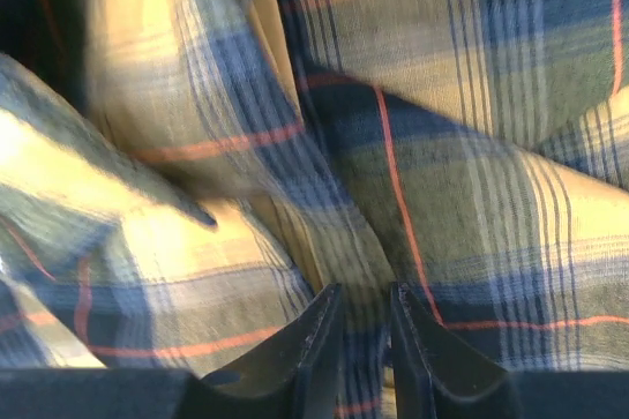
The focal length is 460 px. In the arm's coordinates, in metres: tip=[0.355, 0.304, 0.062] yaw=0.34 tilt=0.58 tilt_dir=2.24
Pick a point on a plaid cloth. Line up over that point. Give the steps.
Plaid cloth: at (242, 132)
Going straight down, the gripper lands at: (373, 277)
Gap right in the picture ≈ -0.039 m
Gap up in the picture ≈ 0.051 m
Picture right, in the arm's axes = (cos(yaw), sin(yaw)) = (cos(0.34), sin(0.34)) = (0.943, 0.333)
Picture up, in the arm's axes = (-sin(yaw), cos(yaw)) = (-0.333, 0.943)
Move = gap right · picture right + gap up · picture up = -0.039 · (0.943, 0.333) + 0.051 · (-0.333, 0.943) = (-0.054, 0.035) m
Goal = tip + move = (0.355, 0.304) + (-0.054, 0.035) = (0.301, 0.339) m
Length of the move = √((-0.054)² + 0.035²) = 0.064 m
Lined up before moving (within 0.02 m)? 0.064 ≥ 0.02, so no
